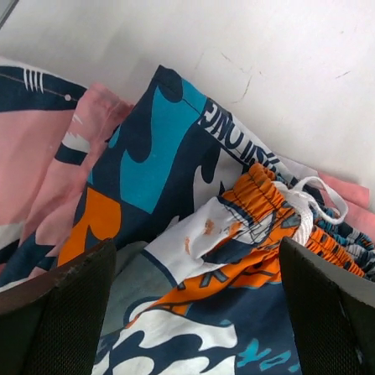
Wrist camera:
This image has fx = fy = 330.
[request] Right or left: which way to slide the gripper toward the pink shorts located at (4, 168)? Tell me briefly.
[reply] I'm going with left.
